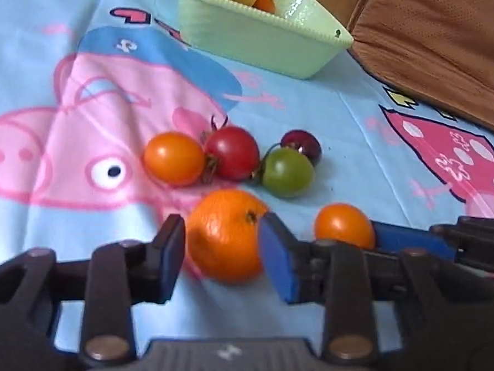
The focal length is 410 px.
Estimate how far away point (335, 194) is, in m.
0.261
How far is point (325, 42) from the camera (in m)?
0.350
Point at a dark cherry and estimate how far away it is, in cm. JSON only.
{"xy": [300, 142], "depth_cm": 25.8}
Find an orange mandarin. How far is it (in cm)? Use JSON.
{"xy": [225, 222], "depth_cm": 16.1}
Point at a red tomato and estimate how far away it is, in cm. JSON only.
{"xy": [233, 153], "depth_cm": 22.4}
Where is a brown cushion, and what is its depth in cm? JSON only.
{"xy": [439, 24], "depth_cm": 57.7}
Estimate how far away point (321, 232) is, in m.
0.199
